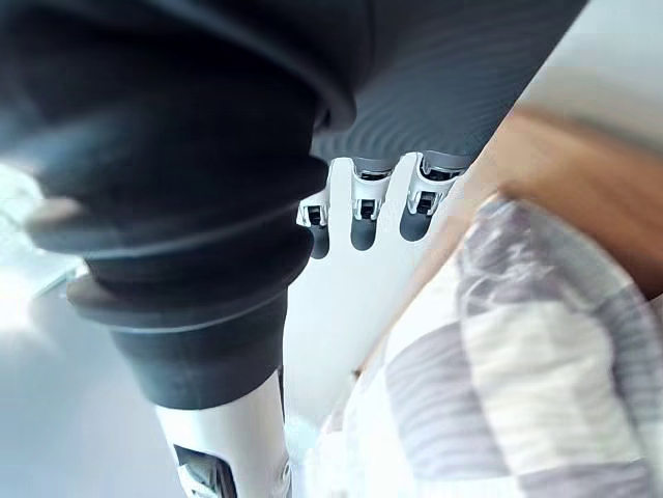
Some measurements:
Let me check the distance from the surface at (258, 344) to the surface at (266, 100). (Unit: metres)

0.05 metres

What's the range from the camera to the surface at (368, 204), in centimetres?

17 centimetres

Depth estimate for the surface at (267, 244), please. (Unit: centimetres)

6 centimetres

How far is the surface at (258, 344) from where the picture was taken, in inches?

3 inches

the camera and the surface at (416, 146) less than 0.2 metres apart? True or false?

true

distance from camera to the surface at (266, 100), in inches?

2 inches

